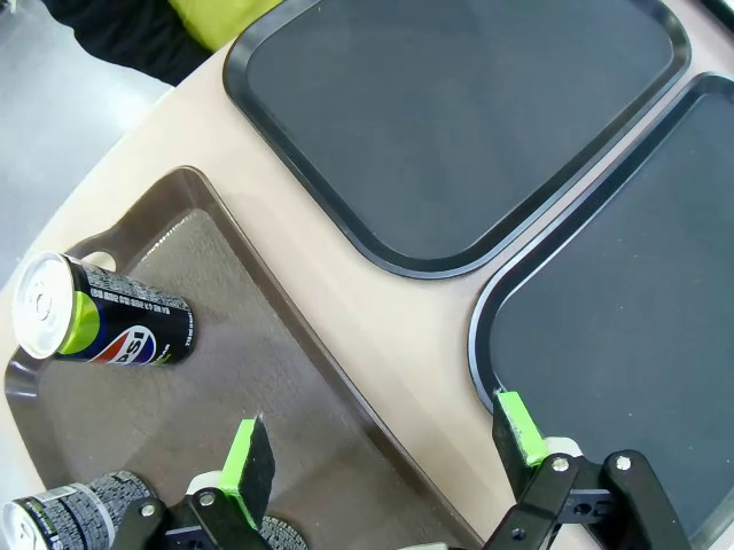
Depth of the surface at (670,454) from the viewer? Roughly 21.3 cm.
How much distance separates the camera from the surface at (298,363)? The surface at (298,363) sits about 24.8 cm away.
distance from camera to the brown tray at (231,332)? Maybe 25.6 cm.
Find the depth of the surface at (603,402). The camera is 22.4 cm from the surface at (603,402).
Say the depth of the surface at (703,408). Around 21.3 cm.
How far is the surface at (524,177) from me, looking through this camera? Depth: 24.3 cm.
For this image, determine the depth of the surface at (251,262). Around 25.8 cm.
